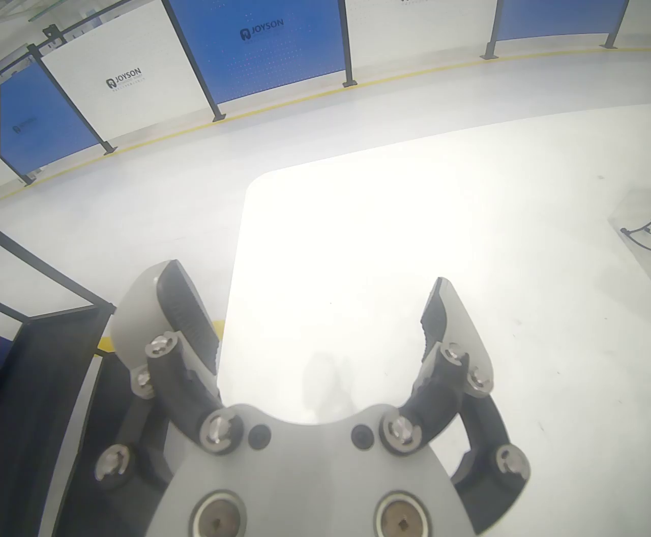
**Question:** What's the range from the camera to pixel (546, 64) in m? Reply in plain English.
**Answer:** Looking through the camera, pixel (546, 64) is about 2.03 metres away.

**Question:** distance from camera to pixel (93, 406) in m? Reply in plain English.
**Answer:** From where the picture was taken, pixel (93, 406) is about 1.03 metres away.

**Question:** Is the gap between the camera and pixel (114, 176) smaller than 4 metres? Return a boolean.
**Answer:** true

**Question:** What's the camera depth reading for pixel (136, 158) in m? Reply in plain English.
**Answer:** Pixel (136, 158) lies at roughly 2.48 metres from the camera.

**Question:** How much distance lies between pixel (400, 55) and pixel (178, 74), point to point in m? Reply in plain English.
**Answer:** The actual distance between pixel (400, 55) and pixel (178, 74) is close to 2.20 metres.

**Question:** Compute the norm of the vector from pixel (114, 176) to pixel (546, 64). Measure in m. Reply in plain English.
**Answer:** The distance from pixel (114, 176) to pixel (546, 64) is 4.34 metres.

